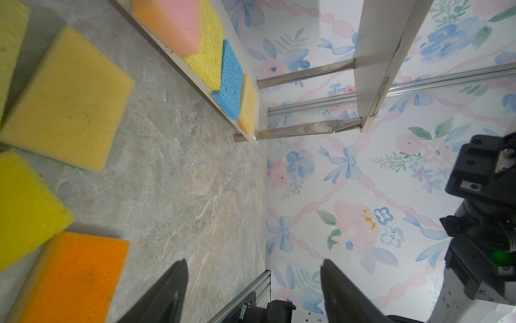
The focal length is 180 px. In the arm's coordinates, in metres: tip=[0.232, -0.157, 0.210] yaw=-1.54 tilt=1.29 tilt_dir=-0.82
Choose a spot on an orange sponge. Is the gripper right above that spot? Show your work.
Orange sponge: at (67, 292)
Where the gripper would land: (56, 248)
Gap right in the image: about 0.014 m
Gap up in the image: about -0.036 m
Image right, in the arm's axes = (cos(yaw), sin(yaw)) = (cos(-1.54), sin(-1.54)) = (0.031, -1.000)
Image up, in the arm's axes = (-sin(yaw), cos(yaw)) = (1.000, 0.031)
Move = gap right * image right + gap up * image up = 0.014 * (0.031, -1.000) + (-0.036) * (1.000, 0.031) = (-0.036, -0.015) m
Target = tip + move = (0.232, -0.157) + (-0.036, -0.015) = (0.196, -0.172) m
Distance to move = sqrt((-0.036)^2 + (-0.015)^2) = 0.039 m
Lined up (within 0.02 m)? 0.039 >= 0.02, so no
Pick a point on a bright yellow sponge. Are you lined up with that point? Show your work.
Bright yellow sponge: at (250, 97)
Where the gripper would land: (56, 248)
Gap right in the image: about 0.265 m
Gap up in the image: about 0.276 m
Image right, in the arm's axes = (cos(yaw), sin(yaw)) = (cos(-1.54), sin(-1.54)) = (0.031, -1.000)
Image up, in the arm's axes = (-sin(yaw), cos(yaw)) = (1.000, 0.031)
Move = gap right * image right + gap up * image up = 0.265 * (0.031, -1.000) + 0.276 * (1.000, 0.031) = (0.284, -0.256) m
Target = tip + move = (0.232, -0.157) + (0.284, -0.256) = (0.516, -0.413) m
Distance to move = sqrt(0.284^2 + (-0.256)^2) = 0.382 m
Lined up (within 0.02 m)? 0.382 >= 0.02, so no
